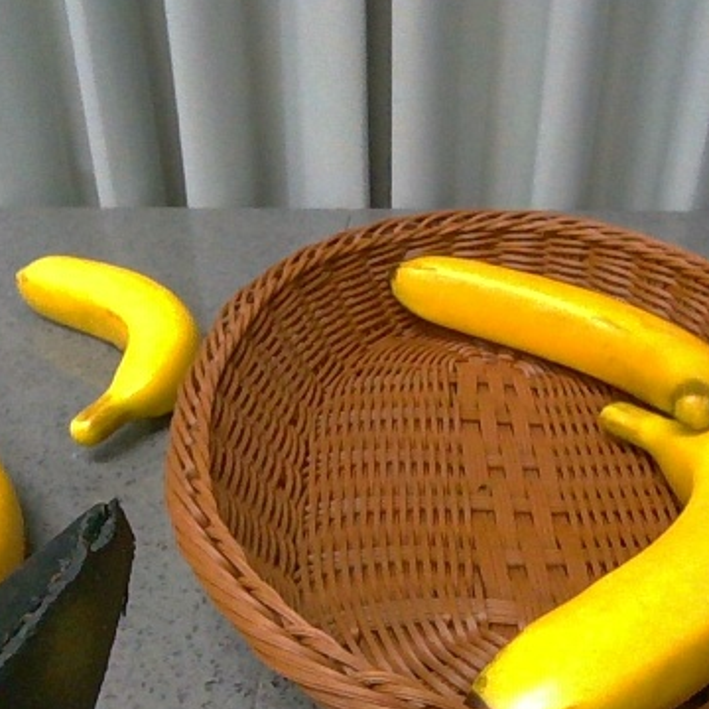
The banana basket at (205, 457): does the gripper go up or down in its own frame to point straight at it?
Down.
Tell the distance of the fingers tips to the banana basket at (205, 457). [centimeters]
17.4 cm.
